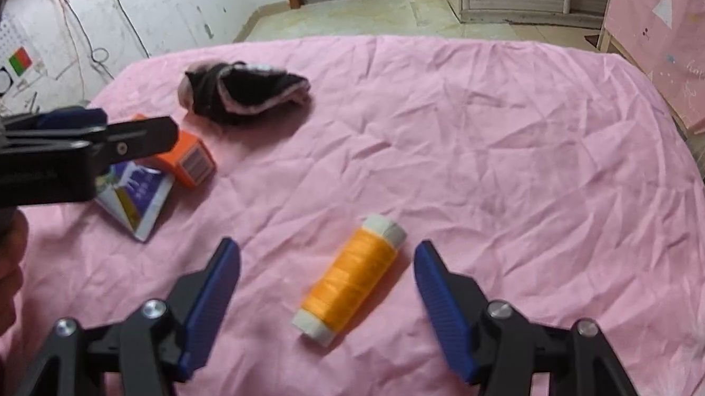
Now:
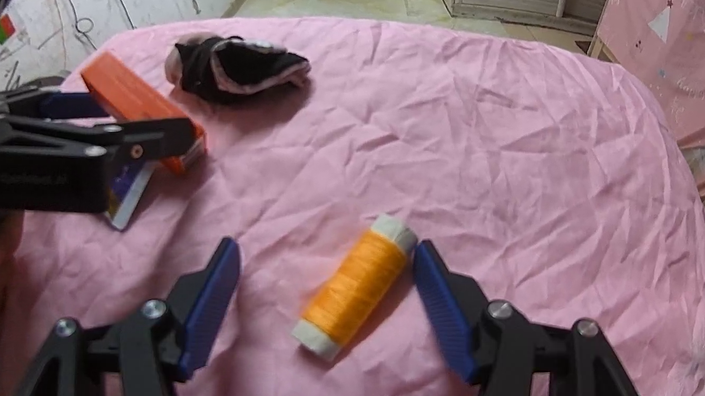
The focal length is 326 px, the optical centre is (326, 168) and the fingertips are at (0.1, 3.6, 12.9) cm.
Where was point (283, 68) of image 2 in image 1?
[284, 88]
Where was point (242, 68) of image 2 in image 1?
[246, 90]
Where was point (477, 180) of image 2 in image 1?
[465, 178]
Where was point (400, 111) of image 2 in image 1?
[393, 119]
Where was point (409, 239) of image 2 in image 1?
[397, 233]
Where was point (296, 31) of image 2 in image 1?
[297, 52]
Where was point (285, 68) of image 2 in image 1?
[285, 88]
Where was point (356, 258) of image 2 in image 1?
[348, 253]
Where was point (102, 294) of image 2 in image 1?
[126, 298]
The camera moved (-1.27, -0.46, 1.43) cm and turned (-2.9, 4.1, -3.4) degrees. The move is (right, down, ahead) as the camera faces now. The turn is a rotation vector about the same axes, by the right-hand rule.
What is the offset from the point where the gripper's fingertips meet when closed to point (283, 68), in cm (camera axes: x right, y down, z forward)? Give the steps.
Match in image 1: (284, 88)
Lens distortion: small
With the camera's turn undone = (284, 88) rotated by (2.9, -4.1, 3.4) degrees = (265, 66)
Parallax in x = 265 − 283 = -18 px
Pixels from centre = 265 − 326 = -61 px
Depth = (focal length × move right − pixels from centre × move ahead) ÷ parallax = (326 × (-1.27) − (-61) × 1.43) ÷ (-18) = (-414.02 − (-87.23)) ÷ (-18) = -326.79 ÷ (-18) = 18.2 cm
Right of the camera ≈ -2.5 cm
Down from the camera ≈ -5.8 cm
Offset = (right, down, depth) − fingertips = (-2.5, -5.8, 18.2) − (0.1, 3.6, 12.9) = (-2.6, -9.4, 5.3) cm
Between the fingers? no
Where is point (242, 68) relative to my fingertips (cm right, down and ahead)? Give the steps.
Match in image 1: (246, 90)
Lens distortion: small
With the camera's turn undone = (246, 90) rotated by (2.9, -4.1, 3.4) degrees = (225, 65)
Parallax in x = 225 − 242 = -17 px
Pixels from centre = 225 − 326 = -101 px
Depth = (focal length × move right − pixels from centre × move ahead) ÷ parallax = (326 × (-1.27) − (-101) × 1.43) ÷ (-17) = (-414.02 − (-144.43)) ÷ (-17) = -269.59 ÷ (-17) = 15.9 cm
Right of the camera ≈ -4.4 cm
Down from the camera ≈ -5.2 cm
Offset = (right, down, depth) − fingertips = (-4.4, -5.2, 15.9) − (0.1, 3.6, 12.9) = (-4.5, -8.8, 3.0) cm
Between the fingers? no
